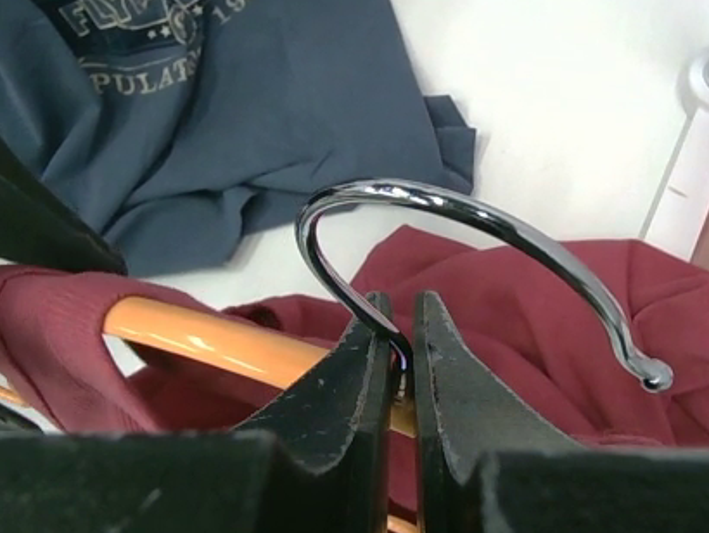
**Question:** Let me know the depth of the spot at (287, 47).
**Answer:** 531 mm

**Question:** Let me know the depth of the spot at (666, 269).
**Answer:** 369 mm

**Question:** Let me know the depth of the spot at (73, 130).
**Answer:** 538 mm

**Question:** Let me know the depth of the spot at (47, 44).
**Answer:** 481 mm

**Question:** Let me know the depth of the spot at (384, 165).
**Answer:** 463 mm

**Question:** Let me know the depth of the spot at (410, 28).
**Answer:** 540 mm

